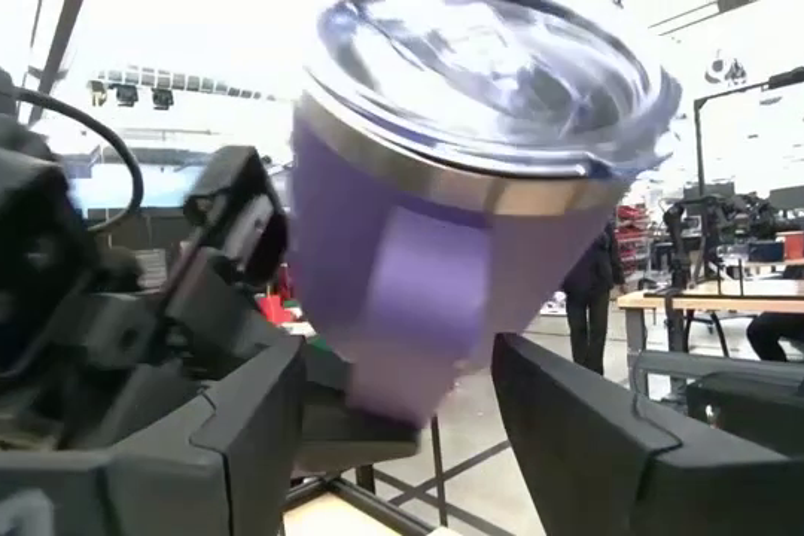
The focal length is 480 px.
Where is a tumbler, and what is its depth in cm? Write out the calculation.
Location: (487, 109)
Opposite edges: (292, 212), (612, 212)
Size in the image = 612 − 292 = 320 px
Real size ≈ 7.7 cm
Distance = focal length × real size / size in the image = 480 × 7.7 / 320 = 11.6 cm
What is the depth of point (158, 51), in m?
3.551
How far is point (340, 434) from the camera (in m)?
0.127
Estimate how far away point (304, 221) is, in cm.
12.3
